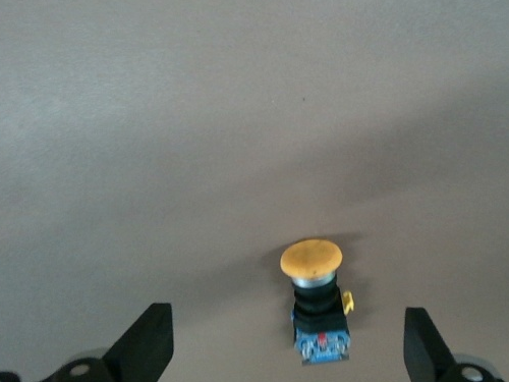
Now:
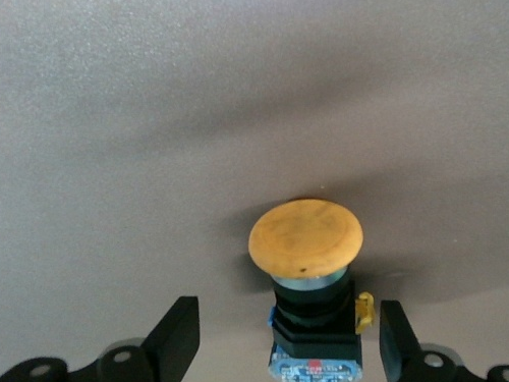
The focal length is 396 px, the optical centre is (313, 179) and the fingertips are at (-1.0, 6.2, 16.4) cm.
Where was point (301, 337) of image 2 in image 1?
[313, 319]
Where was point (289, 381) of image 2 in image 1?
[307, 354]
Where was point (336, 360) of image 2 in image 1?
[334, 332]
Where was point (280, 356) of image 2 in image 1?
[300, 335]
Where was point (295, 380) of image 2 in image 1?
[311, 353]
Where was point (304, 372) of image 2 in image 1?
[316, 345]
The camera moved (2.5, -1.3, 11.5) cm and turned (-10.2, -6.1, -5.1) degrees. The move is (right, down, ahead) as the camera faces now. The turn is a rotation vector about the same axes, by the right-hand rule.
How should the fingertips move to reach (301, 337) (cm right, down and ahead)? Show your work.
Same point in image 1: (313, 319)
Lens distortion: small
Without the rotation = (313, 319) rotated by (10.2, 6.1, 5.1) degrees = (346, 245)
Parallax in y = 245 - 337 = -92 px
Pixels from centre = 245 - 179 = 66 px
Depth = (focal length · move down - pixels from centre · move ahead) / parallax = (396 · (-1.3) - 66 · 11.5) / (-92) = (-514.8 - 759) / (-92) = -1273.8 / (-92) = 13.8 cm
Right of the camera = (x - centre x) · depth / focal length = (301 - 313) · 13.8 / 396 = -0.4 cm
Down from the camera = (y - centre y) · depth / focal length = (337 - 179) · 13.8 / 396 = 5.5 cm
From the fingertips = (right, down, depth) - fingertips = (-0.4, 5.5, 13.8) - (-1.0, 6.2, 16.4) = (0.6, -0.7, -2.6) cm
Would closing now pinch that exact spot? maybe
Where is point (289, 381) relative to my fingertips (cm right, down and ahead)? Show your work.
Same point in image 1: (307, 354)
Lens distortion: small
Without the rotation = (307, 354) rotated by (10.2, 6.1, 5.1) degrees = (337, 276)
Parallax in y = 276 - 381 = -105 px
Pixels from centre = 276 - 179 = 97 px
Depth = (focal length · move down - pixels from centre · move ahead) / parallax = (396 · (-1.3) - 97 · 11.5) / (-105) = (-514.8 - 1115.5) / (-105) = -1630.3 / (-105) = 15.5 cm
Right of the camera = (x - centre x) · depth / focal length = (289 - 313) · 15.5 / 396 = -0.9 cm
Down from the camera = (y - centre y) · depth / focal length = (381 - 179) · 15.5 / 396 = 7.9 cm
From the fingertips = (right, down, depth) - fingertips = (-0.9, 7.9, 15.5) - (-1.0, 6.2, 16.4) = (0.1, 1.7, -0.9) cm
Would closing now pinch that exact spot? maybe
